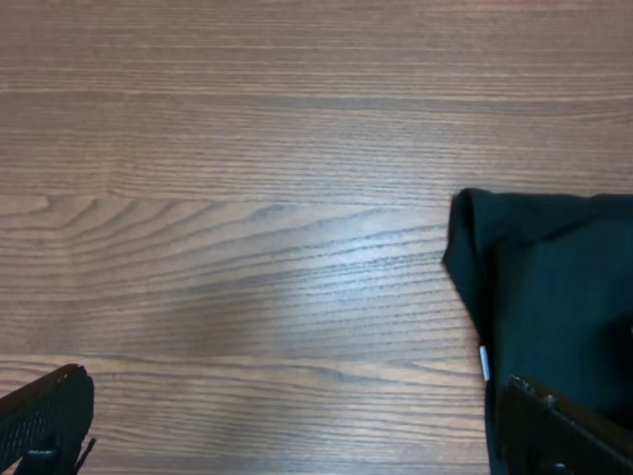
Please report the distance between the lens and point (235, 401). Answer in millimeters.
320 mm
So how far away from us is point (23, 301) in this picture (millimeters)?
318 mm
What's the camera depth reading for point (620, 219) (millimeters)?
335 mm
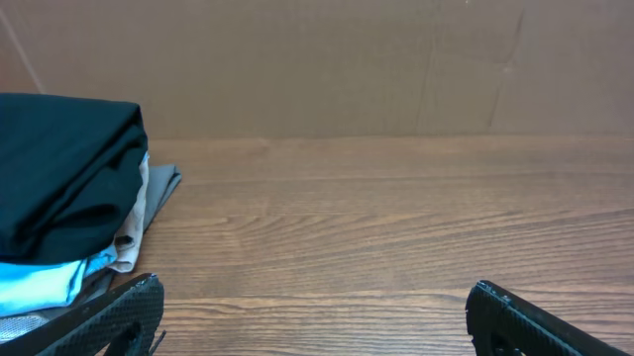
Please report the distance between the lens and point (339, 150). Answer in millimeters.
569 mm
So how far away from us is point (232, 332) in this picture (millimeters)?
267 mm
What's the camera depth reading for point (383, 171) (millimeters)?
504 mm
